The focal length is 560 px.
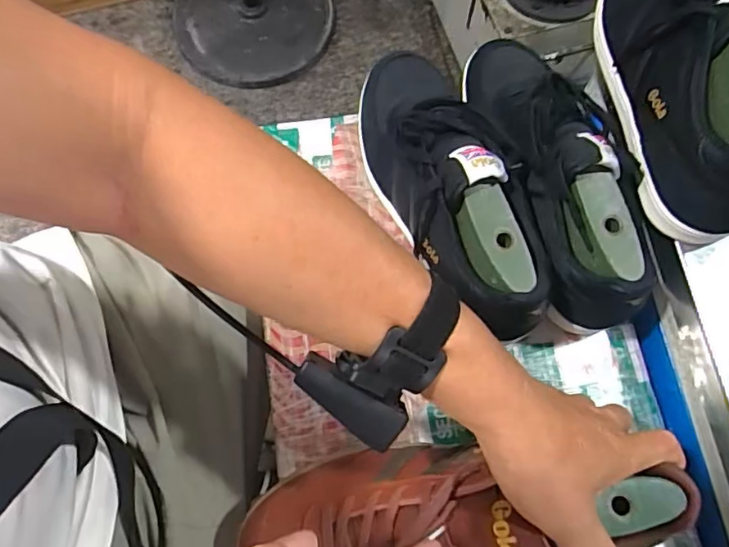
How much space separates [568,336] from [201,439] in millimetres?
323

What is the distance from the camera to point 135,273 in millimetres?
482

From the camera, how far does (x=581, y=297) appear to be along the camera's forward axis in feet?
1.381

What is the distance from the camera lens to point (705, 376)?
0.422 m

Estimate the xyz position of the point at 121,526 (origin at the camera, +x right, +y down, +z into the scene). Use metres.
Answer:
(-0.178, 0.186, 0.410)

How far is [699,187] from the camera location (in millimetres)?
379

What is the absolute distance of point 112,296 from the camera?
1.557 feet

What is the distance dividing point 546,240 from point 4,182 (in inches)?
14.08

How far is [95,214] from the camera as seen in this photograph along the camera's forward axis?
255mm

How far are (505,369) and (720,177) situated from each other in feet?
0.666

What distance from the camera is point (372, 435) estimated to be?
0.328 metres

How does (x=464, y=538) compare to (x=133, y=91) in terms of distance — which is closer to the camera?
(x=133, y=91)

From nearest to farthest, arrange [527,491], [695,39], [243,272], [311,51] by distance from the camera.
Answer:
[243,272], [527,491], [695,39], [311,51]

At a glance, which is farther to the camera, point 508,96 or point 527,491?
point 508,96

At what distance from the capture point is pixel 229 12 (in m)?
1.372

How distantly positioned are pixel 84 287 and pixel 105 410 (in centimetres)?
10.7

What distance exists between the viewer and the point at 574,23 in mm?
1107

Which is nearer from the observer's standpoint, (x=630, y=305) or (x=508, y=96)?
(x=630, y=305)

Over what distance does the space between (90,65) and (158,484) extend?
1.048ft

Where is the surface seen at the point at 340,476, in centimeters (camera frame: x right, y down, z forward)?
(-1.8, 14.9, 40.9)

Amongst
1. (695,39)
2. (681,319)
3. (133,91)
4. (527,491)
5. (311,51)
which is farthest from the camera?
(311,51)

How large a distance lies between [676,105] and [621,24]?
10.4 cm

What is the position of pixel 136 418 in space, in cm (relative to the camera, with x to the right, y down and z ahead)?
(-18.6, 11.9, 45.7)
